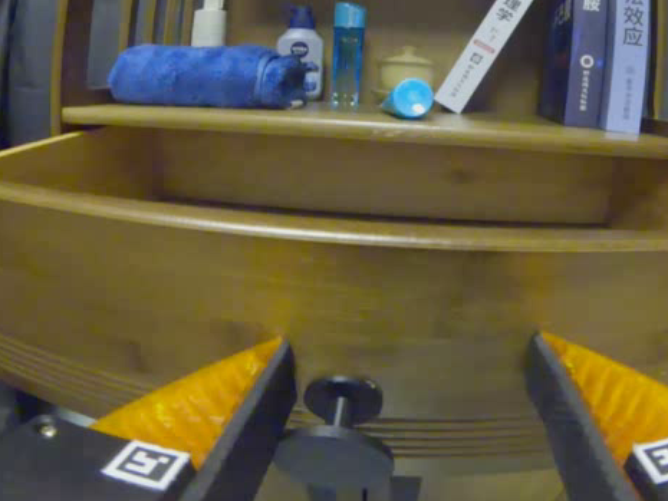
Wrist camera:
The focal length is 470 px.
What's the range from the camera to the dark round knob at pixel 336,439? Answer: Roughly 12.4 cm.
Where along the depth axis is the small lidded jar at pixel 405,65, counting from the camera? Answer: Roughly 50.0 cm.
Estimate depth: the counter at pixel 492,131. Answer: Roughly 30.3 cm.
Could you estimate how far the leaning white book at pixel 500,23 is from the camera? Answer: Roughly 40.1 cm.
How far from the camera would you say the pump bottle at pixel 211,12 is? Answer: Roughly 50.9 cm.
